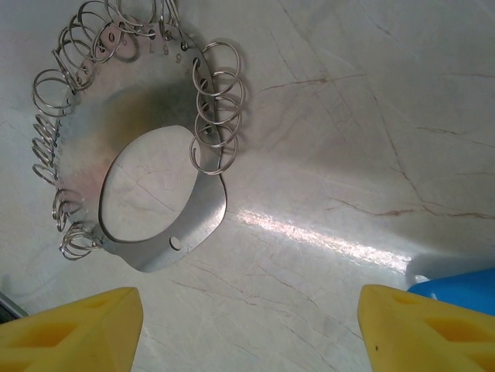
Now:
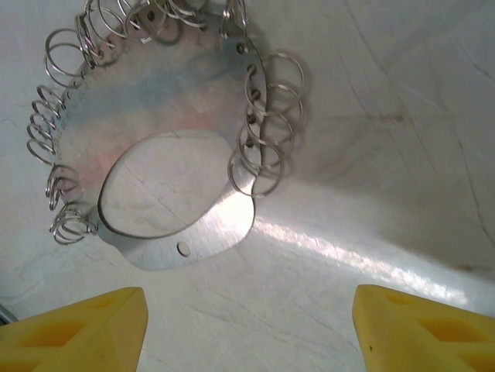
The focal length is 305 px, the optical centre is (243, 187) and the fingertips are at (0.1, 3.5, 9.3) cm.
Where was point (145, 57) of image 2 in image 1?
[113, 74]
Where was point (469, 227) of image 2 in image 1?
[392, 175]
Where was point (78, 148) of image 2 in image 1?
[75, 169]
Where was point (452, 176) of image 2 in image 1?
[372, 128]
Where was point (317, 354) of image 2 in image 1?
[283, 313]
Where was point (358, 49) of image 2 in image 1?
[282, 24]
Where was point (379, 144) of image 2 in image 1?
[310, 106]
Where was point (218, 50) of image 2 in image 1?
[167, 53]
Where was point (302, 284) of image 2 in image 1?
[263, 247]
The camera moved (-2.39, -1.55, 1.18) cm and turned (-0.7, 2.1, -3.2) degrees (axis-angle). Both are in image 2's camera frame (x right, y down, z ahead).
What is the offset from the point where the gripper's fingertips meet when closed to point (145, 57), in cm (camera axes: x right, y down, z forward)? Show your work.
Same point in image 1: (113, 74)
Lens distortion: small
With the camera's turn undone = (113, 74) rotated by (0.7, -2.1, 3.2) degrees = (106, 60)
Parallax in x = 106 − 145 = -39 px
Pixels from centre = 106 − 243 = -137 px
Depth = (focal length × move right − pixels from centre × move ahead) / parallax = (305 × (-2.39) − (-137) × 1.18) / (-39) = (-728.95 − (-161.66)) / (-39) = -567.29 / (-39) = 14.5 cm
Right of the camera = (x − centre x) × depth / focal length = (145 − 243) × 14.5 / 305 = -4.7 cm
Down from the camera = (y − centre y) × depth / focal length = (57 − 187) × 14.5 / 305 = -6.2 cm
Offset = (right, down, depth) − fingertips = (-4.7, -6.2, 14.5) − (0.1, 3.5, 9.3) = (-4.8, -9.7, 5.2) cm
Between the fingers? no
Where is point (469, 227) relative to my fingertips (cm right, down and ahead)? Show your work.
Same point in image 1: (392, 175)
Lens distortion: small
With the camera's turn undone = (392, 175) rotated by (0.7, -2.1, 3.2) degrees = (379, 179)
Parallax in x = 379 − 469 = -90 px
Pixels from centre = 379 − 243 = 136 px
Depth = (focal length × move right − pixels from centre × move ahead) / parallax = (305 × (-2.39) − 136 × 1.18) / (-90) = (-728.95 − 160.48) / (-90) = -889.43 / (-90) = 9.9 cm
Right of the camera = (x − centre x) × depth / focal length = (469 − 243) × 9.9 / 305 = 7.3 cm
Down from the camera = (y − centre y) × depth / focal length = (227 − 187) × 9.9 / 305 = 1.3 cm
Offset = (right, down, depth) − fingertips = (7.3, 1.3, 9.9) − (0.1, 3.5, 9.3) = (7.2, -2.2, 0.6) cm
Between the fingers? no
